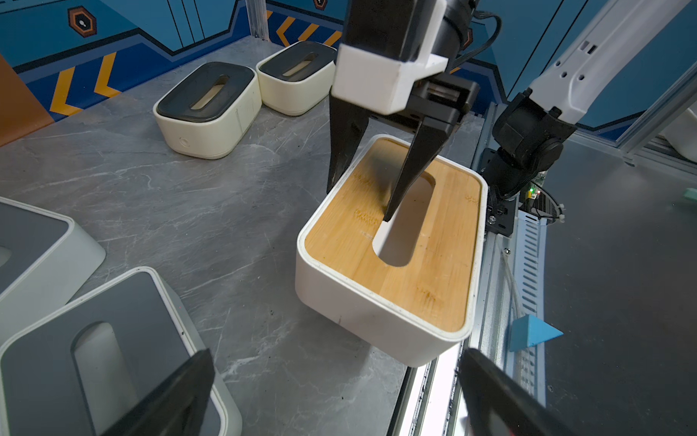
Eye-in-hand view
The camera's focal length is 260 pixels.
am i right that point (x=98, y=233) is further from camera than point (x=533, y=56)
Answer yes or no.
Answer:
No
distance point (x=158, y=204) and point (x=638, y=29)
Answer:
62.3 cm
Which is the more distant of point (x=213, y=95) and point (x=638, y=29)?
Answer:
Point (x=213, y=95)
